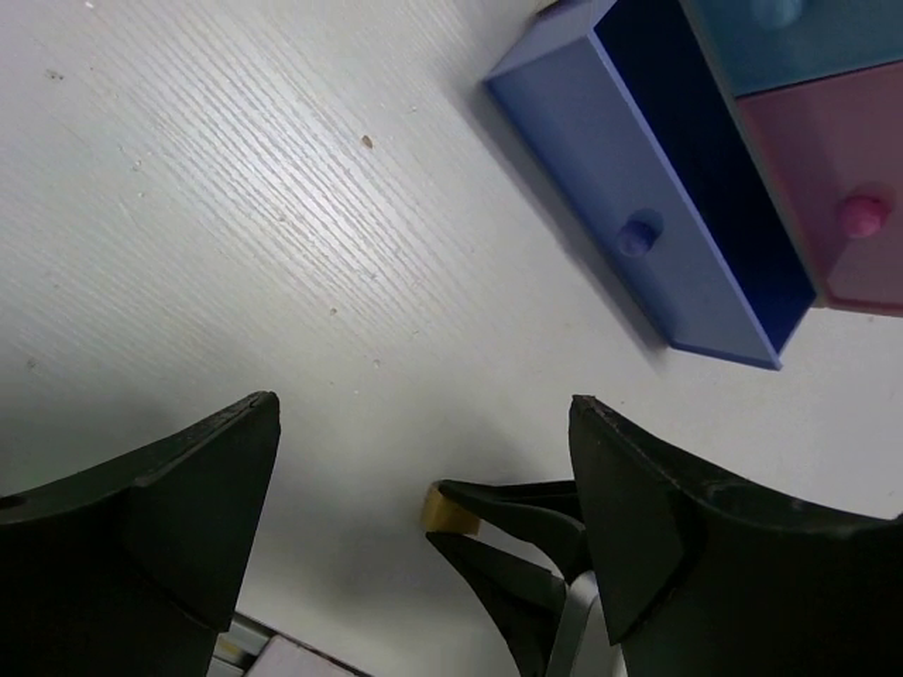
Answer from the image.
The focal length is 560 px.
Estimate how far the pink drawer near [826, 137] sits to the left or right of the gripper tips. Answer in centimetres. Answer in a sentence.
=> Centering the tool tip on the pink drawer near [826, 137] calls for a sideways translation of 17.4 cm right.
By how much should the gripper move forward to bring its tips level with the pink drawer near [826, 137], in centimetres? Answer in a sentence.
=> Projected onto the approach axis, the distance from the fingertips to the pink drawer near [826, 137] comes to 14.2 cm.
